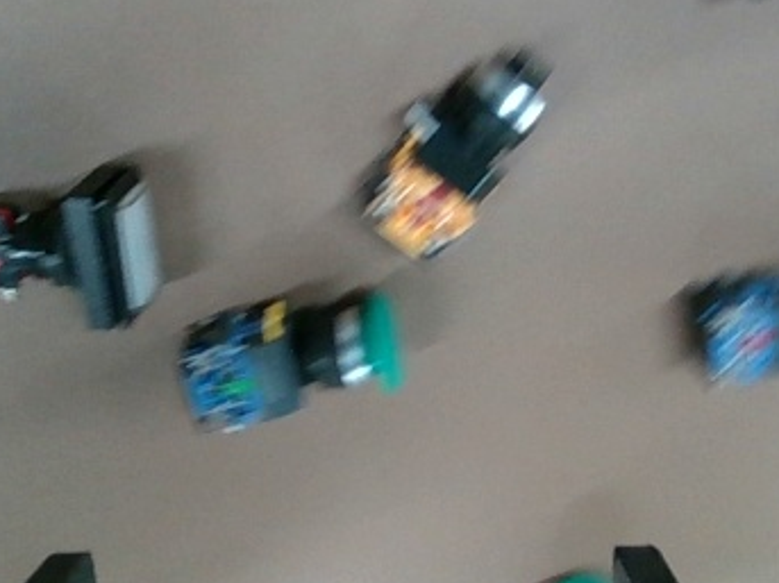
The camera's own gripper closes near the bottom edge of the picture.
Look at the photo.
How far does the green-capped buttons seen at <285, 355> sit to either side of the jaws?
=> left 3.4 centimetres
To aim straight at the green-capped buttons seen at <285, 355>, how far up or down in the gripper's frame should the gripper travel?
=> up 0.2 centimetres
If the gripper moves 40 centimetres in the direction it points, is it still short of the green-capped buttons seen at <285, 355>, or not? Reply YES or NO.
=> NO
